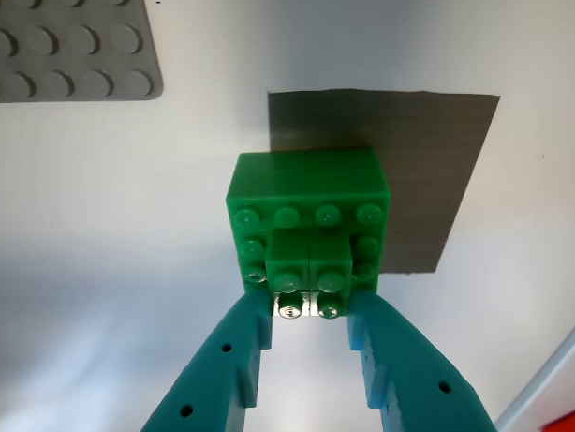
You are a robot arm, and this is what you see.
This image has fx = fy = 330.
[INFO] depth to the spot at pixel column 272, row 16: 63 millimeters
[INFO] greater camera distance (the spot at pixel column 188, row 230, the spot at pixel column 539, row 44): the spot at pixel column 188, row 230
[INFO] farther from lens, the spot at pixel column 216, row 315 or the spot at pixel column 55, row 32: the spot at pixel column 216, row 315
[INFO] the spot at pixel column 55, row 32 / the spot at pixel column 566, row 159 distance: 118 millimeters
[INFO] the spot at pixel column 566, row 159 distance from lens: 81 millimeters
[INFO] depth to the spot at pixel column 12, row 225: 93 millimeters
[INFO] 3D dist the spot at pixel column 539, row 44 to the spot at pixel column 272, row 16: 55 millimeters
